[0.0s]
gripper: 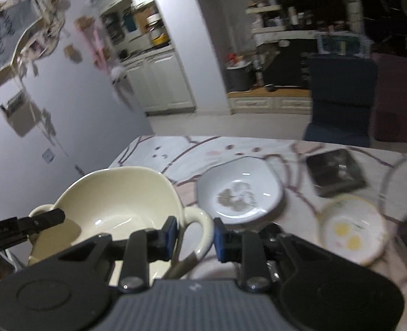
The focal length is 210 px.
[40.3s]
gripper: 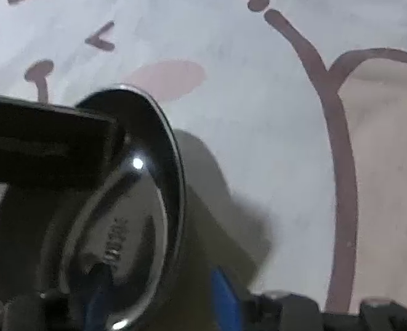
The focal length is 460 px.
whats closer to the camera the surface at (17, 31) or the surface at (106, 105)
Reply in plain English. Pretty sure it's the surface at (106, 105).
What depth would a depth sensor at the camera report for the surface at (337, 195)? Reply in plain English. About 0.22 m from the camera.
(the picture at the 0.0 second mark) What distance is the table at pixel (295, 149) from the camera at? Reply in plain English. Somewhere near 0.57 m.
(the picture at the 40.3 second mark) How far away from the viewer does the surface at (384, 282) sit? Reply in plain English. Depth: 0.20 m.
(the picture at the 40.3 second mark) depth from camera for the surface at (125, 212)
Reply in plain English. About 0.22 m.
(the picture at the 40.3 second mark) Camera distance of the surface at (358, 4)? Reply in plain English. The camera is 0.28 m from the surface at (358, 4).
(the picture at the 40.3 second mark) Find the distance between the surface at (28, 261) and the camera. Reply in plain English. The camera is 0.19 m from the surface at (28, 261).
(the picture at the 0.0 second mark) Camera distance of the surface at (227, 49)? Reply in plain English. Close to 2.14 m.
